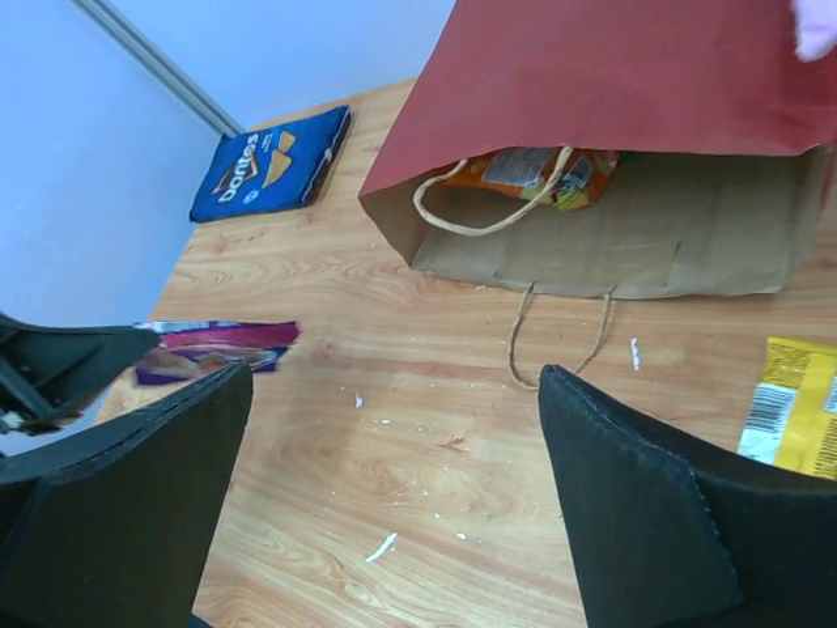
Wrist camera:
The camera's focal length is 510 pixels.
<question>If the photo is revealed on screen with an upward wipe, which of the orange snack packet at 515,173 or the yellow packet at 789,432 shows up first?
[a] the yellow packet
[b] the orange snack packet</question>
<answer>[a]</answer>
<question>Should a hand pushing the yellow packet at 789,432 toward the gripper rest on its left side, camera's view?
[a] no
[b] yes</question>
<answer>[a]</answer>
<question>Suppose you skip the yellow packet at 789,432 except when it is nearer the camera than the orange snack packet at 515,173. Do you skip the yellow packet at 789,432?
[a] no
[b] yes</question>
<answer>[a]</answer>
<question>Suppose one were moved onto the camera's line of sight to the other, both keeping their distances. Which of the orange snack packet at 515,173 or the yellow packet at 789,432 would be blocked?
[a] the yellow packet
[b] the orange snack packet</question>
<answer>[b]</answer>
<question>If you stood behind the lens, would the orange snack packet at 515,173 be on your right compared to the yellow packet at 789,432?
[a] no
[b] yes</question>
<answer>[a]</answer>
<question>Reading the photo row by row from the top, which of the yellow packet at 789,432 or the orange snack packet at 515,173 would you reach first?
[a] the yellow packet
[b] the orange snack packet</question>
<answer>[b]</answer>
